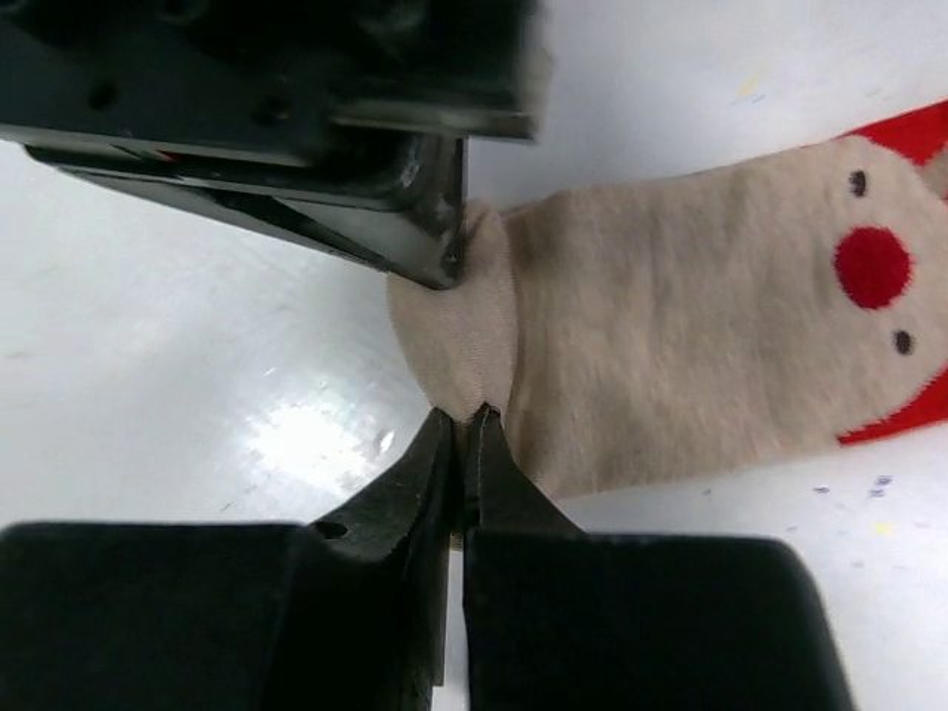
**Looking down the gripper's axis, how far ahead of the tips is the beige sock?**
2.3 cm

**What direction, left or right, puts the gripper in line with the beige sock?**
right

